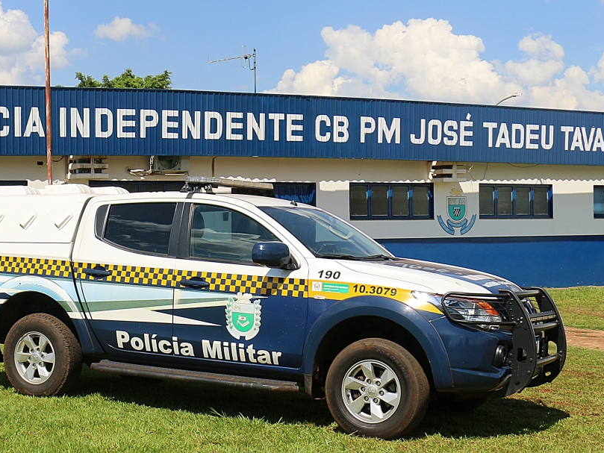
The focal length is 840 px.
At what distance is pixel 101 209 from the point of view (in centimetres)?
763

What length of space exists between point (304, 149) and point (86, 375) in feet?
35.0

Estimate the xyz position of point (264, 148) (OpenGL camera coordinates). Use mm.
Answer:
(-825, 1738, -18667)

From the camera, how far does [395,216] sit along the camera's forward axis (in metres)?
20.2

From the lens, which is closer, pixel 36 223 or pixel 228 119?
pixel 36 223

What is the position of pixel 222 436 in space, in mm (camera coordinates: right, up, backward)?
(-585, -1553, -6248)

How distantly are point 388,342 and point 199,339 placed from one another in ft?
5.25

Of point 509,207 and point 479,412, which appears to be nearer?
point 479,412

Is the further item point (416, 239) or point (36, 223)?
point (416, 239)

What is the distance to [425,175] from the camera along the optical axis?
67.5 feet

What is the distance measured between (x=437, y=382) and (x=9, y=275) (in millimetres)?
4132

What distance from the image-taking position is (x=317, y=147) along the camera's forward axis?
62.7 ft

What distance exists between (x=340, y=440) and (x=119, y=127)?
12.9 meters

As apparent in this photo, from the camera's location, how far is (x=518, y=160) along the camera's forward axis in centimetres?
2105

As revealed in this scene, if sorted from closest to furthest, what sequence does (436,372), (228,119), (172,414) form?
1. (436,372)
2. (172,414)
3. (228,119)

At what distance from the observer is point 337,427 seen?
21.4 ft

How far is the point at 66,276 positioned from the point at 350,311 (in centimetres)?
275

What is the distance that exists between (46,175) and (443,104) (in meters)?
9.29

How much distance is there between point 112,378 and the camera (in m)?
8.94

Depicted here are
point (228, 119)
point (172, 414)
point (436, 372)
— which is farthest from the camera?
point (228, 119)

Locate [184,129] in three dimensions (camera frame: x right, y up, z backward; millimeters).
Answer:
(-2507, 2079, -18118)

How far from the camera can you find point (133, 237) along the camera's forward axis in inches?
289

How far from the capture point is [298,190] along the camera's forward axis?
1956 cm
